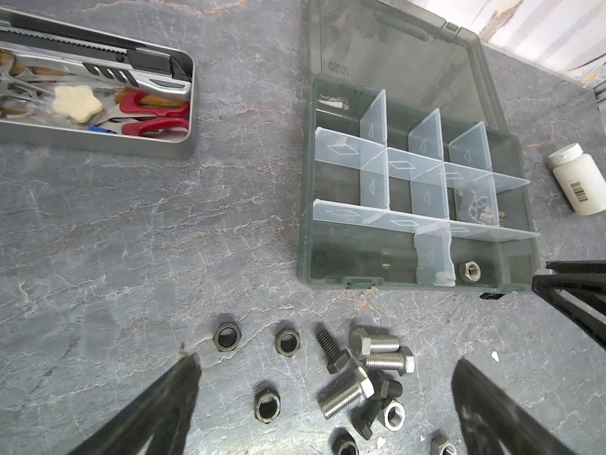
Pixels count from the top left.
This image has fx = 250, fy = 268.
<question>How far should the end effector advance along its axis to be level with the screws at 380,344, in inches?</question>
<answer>~4.4 inches.</answer>
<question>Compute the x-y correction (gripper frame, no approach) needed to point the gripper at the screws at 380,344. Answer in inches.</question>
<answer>Right by 2.2 inches, down by 4.8 inches.</answer>
